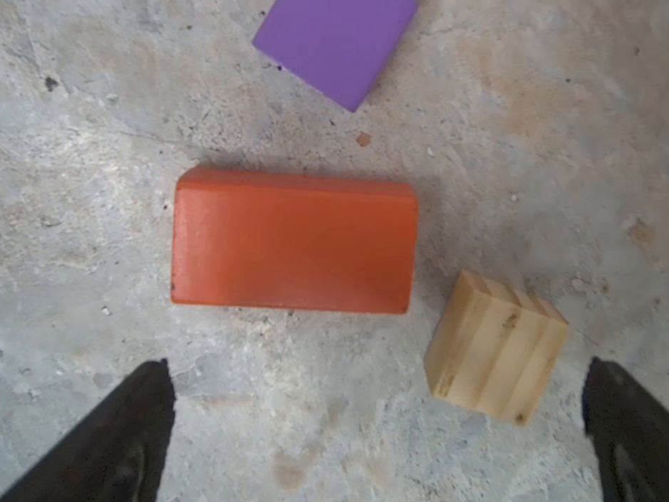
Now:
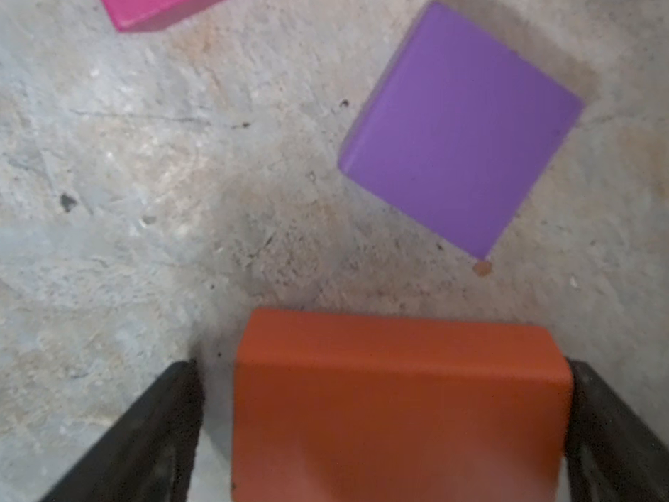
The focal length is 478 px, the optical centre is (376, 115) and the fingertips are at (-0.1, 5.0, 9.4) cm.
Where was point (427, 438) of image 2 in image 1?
[315, 243]
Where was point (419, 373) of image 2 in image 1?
[309, 194]
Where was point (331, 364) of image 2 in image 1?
[246, 188]
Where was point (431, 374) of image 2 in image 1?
[317, 195]
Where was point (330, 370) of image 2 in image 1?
[244, 191]
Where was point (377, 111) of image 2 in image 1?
[278, 5]
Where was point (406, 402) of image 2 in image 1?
[299, 216]
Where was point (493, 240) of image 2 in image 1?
[362, 99]
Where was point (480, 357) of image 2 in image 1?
[355, 189]
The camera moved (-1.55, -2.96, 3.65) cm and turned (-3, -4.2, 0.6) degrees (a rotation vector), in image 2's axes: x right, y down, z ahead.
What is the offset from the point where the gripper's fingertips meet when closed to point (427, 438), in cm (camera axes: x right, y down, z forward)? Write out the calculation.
In image 1: (315, 243)
Lens distortion: small
With the camera's turn undone = (315, 243) rotated by (3, 4.2, -0.6) degrees = (352, 216)
Shift in y = 216 - 438 = -222 px
Pixels from centre = 216 - 115 = 101 px
Depth = (focal length · move down - pixels from centre · move ahead) / shift = (478 · (-2.96) - 101 · 3.65) / (-222) = (-1414.88 - 368.65) / (-222) = -1783.53 / (-222) = 8.0 cm
Right of the camera ≈ 0.9 cm
Down from the camera ≈ 5.0 cm
From the fingertips = (right, down, depth) - fingertips = (0.9, 5.0, 8.0) - (-0.1, 5.0, 9.4) = (1.0, 0.0, -1.4) cm
Would closing now pinch that exact spot? yes
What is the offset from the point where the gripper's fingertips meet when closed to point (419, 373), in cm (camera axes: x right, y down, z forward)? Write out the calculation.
In image 1: (309, 194)
Lens distortion: small
With the camera's turn undone = (309, 194) rotated by (3, 4.2, -0.6) degrees = (345, 168)
Shift in y = 168 - 373 = -205 px
Pixels from centre = 168 - 115 = 53 px
Depth = (focal length · move down - pixels from centre · move ahead) / shift = (478 · (-2.96) - 53 · 3.65) / (-205) = (-1414.88 - 193.45) / (-205) = -1608.33 / (-205) = 7.8 cm
Right of the camera ≈ 0.7 cm
Down from the camera ≈ 3.9 cm
From the fingertips = (right, down, depth) - fingertips = (0.7, 3.9, 7.8) - (-0.1, 5.0, 9.4) = (0.8, -1.1, -1.6) cm
Would closing now pinch that exact spot? maybe
